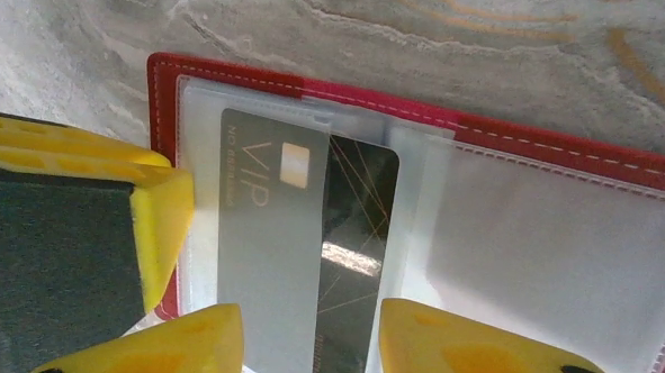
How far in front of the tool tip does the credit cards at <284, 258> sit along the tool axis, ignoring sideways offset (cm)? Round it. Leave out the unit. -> 3
